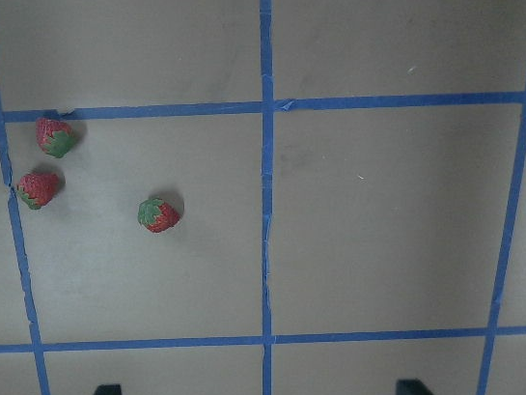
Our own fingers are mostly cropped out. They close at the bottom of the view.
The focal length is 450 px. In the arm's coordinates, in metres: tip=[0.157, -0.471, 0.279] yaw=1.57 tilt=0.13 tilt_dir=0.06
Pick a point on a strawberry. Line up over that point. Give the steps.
Strawberry: pixel (157, 215)
Where the gripper would land: (234, 223)
Error right in the picture: about -0.069 m
Error up in the picture: about 0.016 m
Picture right, in the arm's axes = (cos(yaw), sin(yaw)) = (cos(1.57), sin(1.57)) = (0.001, 1.000)
Picture up, in the arm's axes = (-sin(yaw), cos(yaw)) = (-1.000, 0.001)
Move = error right * picture right + error up * picture up = -0.069 * (0.001, 1.000) + 0.016 * (-1.000, 0.001) = (-0.016, -0.069) m
New position = tip + move = (0.157, -0.471) + (-0.016, -0.069) = (0.141, -0.540) m
Distance to move = sqrt((-0.016)^2 + (-0.069)^2) = 0.071 m
Lined up already (within 0.02 m)? 0.071 >= 0.02, so no
